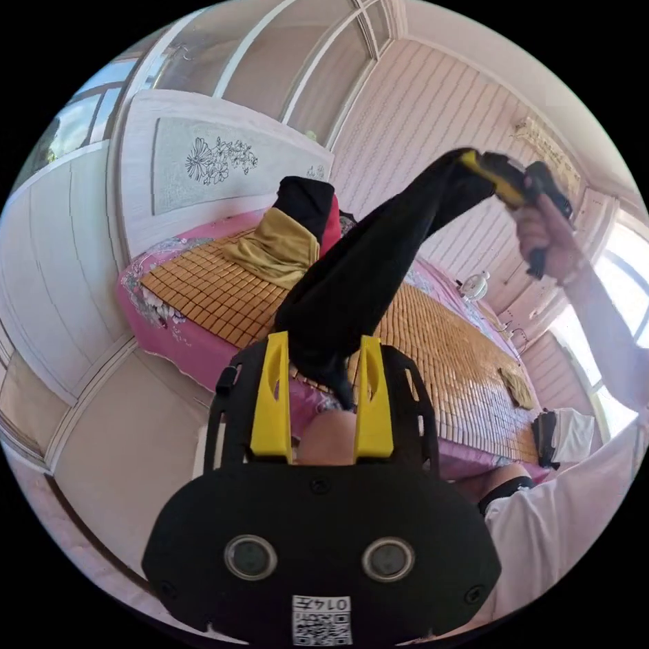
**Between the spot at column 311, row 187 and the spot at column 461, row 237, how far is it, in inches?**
Roughly 74.0 in in a straight line.

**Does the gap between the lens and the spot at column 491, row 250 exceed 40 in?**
yes

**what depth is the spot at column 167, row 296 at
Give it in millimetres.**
Somewhere near 376 mm.

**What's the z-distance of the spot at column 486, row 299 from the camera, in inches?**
Roughly 73.6 in from the viewpoint.

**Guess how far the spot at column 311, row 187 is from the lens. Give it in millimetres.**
That's 575 mm.

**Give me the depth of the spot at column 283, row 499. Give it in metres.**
Approximately 0.040 m.

